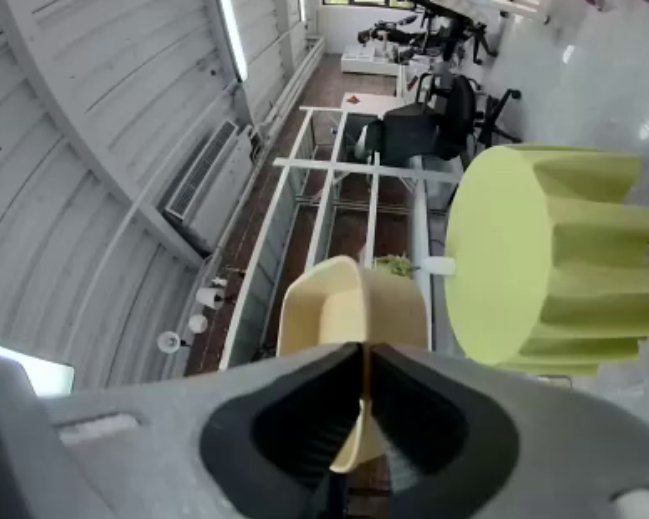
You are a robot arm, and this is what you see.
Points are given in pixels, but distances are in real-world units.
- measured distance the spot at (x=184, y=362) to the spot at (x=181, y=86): 2.73 metres.
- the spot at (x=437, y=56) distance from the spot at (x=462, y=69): 0.40 metres.
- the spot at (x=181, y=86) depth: 2.11 metres.
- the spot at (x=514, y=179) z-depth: 0.48 metres.
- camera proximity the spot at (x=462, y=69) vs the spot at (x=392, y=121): The spot at (x=392, y=121).
